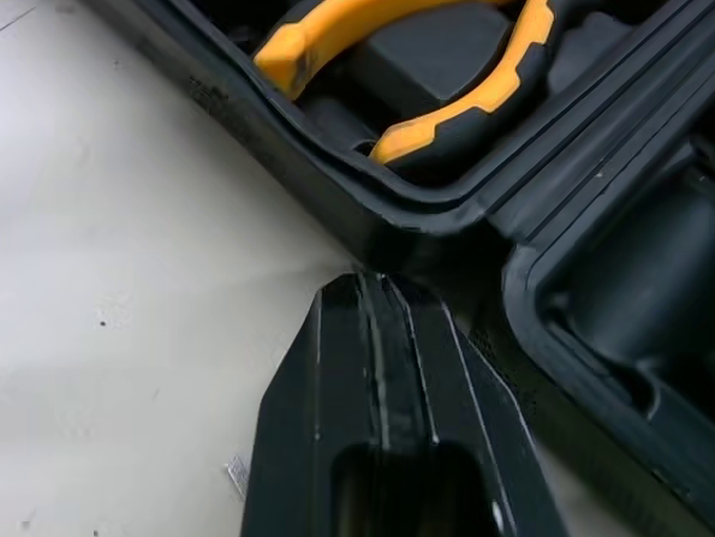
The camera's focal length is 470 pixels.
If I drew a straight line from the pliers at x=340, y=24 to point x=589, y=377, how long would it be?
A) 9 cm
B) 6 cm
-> A) 9 cm
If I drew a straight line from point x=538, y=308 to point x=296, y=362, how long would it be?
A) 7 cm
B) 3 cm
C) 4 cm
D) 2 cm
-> C) 4 cm
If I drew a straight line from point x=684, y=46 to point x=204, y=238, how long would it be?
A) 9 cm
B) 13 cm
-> B) 13 cm
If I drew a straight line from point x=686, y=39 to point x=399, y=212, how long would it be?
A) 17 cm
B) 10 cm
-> B) 10 cm
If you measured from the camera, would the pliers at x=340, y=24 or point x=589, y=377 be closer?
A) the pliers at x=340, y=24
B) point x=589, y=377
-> B) point x=589, y=377
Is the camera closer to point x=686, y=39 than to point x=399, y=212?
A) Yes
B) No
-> B) No
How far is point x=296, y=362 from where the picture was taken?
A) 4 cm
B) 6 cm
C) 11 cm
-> B) 6 cm
